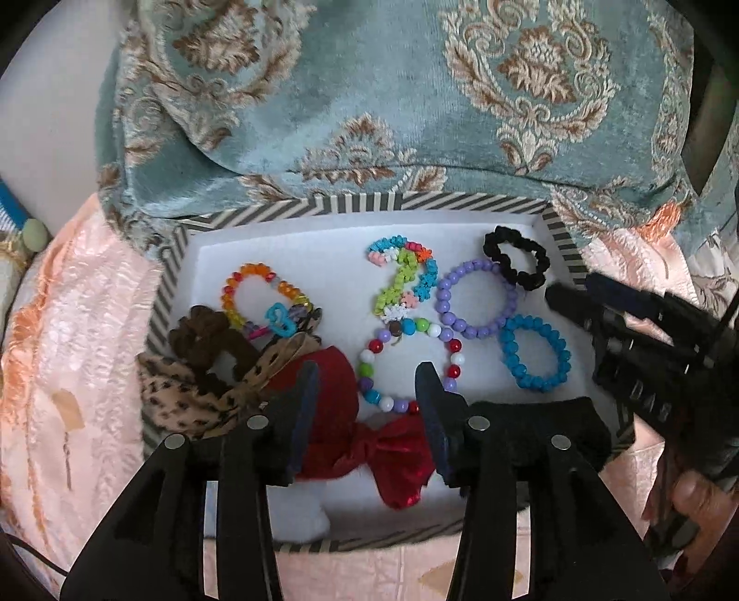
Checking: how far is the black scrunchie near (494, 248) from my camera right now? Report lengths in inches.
8.3 inches
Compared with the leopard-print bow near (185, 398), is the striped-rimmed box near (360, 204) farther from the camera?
yes
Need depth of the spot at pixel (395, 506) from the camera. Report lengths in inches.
4.7 inches
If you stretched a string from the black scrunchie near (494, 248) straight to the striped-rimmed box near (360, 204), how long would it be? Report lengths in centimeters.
11.2 centimeters
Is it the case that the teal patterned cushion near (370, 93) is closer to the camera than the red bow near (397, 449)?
no
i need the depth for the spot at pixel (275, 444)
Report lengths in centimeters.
7.1 centimeters
